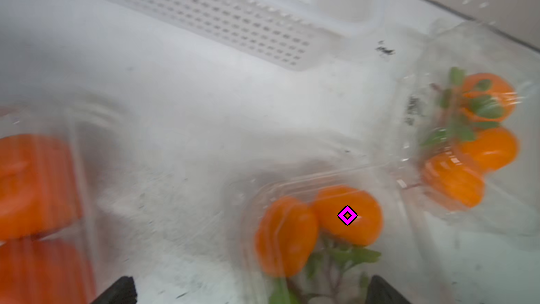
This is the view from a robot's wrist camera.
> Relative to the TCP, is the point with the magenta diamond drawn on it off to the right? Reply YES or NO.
YES
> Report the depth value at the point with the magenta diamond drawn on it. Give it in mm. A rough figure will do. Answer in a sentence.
Its depth is about 197 mm.
